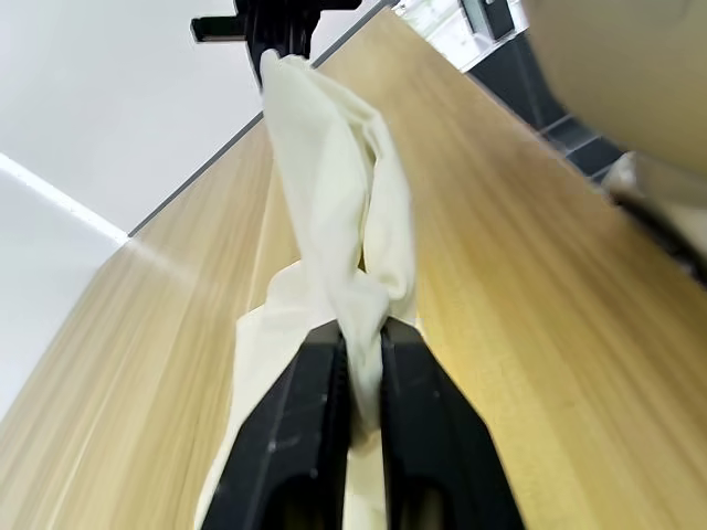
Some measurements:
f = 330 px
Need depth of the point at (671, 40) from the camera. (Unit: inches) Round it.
4 inches
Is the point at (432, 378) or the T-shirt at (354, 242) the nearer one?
The point at (432, 378)
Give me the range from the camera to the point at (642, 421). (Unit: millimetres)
126 millimetres
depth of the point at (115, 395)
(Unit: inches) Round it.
15 inches
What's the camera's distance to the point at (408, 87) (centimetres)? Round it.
41 centimetres
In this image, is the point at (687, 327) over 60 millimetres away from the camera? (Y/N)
Y
